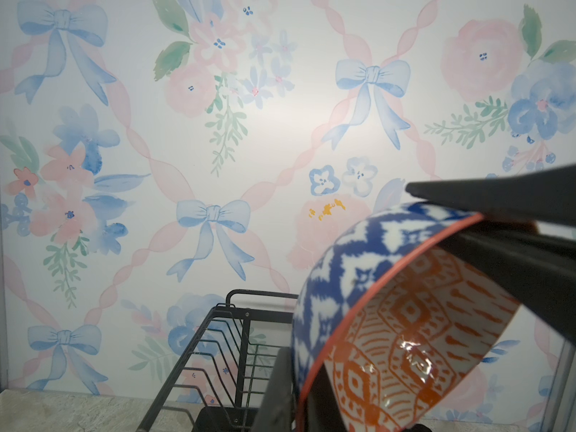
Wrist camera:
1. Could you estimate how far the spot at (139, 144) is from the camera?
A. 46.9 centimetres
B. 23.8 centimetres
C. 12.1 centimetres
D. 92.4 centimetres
A.
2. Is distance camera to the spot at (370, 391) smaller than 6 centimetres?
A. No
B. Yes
A.
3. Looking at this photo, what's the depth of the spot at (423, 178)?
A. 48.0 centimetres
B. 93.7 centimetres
A.
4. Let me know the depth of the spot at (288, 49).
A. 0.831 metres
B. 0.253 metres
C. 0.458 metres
C.
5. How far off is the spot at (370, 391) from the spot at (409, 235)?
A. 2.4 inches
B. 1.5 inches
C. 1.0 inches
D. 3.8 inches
D.
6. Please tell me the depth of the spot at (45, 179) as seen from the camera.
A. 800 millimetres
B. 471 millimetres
B.
